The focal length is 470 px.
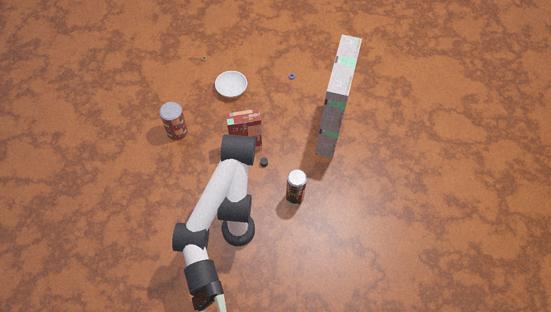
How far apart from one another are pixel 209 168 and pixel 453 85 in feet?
2.826

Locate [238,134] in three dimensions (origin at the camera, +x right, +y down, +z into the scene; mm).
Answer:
(-105, -63, 1345)

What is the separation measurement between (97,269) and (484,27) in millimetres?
1532

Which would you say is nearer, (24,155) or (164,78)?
(24,155)

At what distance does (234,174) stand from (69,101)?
2.418 ft

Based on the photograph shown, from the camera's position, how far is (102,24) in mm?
1695

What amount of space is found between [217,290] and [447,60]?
1.128 m

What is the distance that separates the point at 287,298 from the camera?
1.236m

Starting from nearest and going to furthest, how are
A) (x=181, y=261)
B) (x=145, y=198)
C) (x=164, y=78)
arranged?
(x=181, y=261), (x=145, y=198), (x=164, y=78)

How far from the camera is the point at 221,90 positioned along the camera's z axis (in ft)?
5.090

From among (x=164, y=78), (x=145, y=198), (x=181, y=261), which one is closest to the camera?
(x=181, y=261)

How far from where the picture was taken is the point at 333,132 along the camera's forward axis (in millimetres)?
1313

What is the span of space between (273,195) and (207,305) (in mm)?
397

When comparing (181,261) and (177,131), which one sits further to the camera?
(177,131)

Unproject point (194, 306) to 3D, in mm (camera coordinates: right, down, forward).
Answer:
(-192, 357, 1110)

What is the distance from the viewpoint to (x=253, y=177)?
140.6cm

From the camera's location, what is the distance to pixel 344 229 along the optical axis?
1.331 metres

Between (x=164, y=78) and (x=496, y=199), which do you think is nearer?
(x=496, y=199)

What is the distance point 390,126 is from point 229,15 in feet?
2.365

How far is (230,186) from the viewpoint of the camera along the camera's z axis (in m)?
1.135

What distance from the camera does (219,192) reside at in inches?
44.15

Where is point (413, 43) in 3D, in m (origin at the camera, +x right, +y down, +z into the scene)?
(0.492, -0.399, 1.667)

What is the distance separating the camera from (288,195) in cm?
132.0
